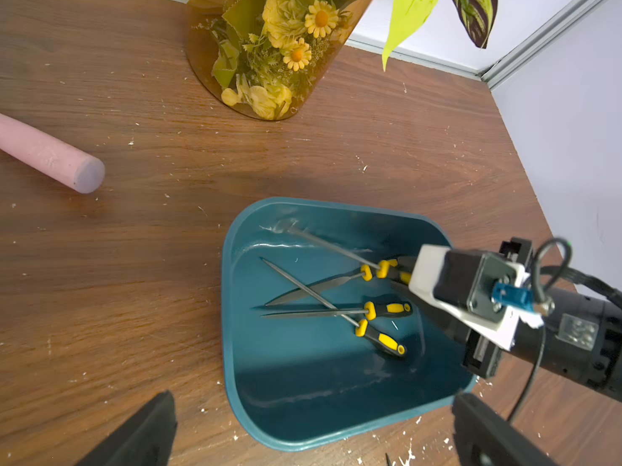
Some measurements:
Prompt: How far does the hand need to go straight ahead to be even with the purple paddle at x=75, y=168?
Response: Around 12.6 centimeters forward.

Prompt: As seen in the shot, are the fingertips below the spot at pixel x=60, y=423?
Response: No.

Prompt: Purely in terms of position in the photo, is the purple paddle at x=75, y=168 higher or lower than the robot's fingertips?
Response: The purple paddle at x=75, y=168 is higher in the photo.

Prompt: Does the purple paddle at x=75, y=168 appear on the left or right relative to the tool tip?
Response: left

